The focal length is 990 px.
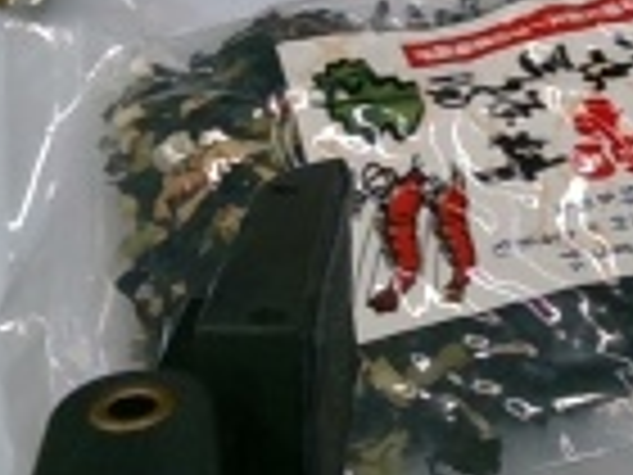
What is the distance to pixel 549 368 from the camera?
215mm

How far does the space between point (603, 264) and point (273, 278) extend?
16.1 centimetres

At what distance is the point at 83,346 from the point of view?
24.7 cm

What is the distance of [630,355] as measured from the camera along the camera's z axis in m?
0.215

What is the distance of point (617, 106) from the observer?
25.2 centimetres

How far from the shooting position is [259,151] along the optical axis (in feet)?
0.837

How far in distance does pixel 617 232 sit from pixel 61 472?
7.41 inches

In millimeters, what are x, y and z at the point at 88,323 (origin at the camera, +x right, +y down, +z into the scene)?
(-55, 21, 249)

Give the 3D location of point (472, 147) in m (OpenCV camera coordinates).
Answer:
(0.040, -0.023, 0.247)

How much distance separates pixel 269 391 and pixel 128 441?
0.44 inches

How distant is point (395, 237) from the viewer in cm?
23.5

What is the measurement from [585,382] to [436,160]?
6.8 cm

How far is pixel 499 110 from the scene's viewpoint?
254 millimetres

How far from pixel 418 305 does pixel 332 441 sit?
14.4cm

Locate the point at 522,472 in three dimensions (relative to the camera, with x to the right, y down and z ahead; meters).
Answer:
(0.044, 0.049, 0.206)

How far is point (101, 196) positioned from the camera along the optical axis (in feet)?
0.882

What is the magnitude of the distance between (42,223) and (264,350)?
0.211m

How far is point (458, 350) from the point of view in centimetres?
21.9
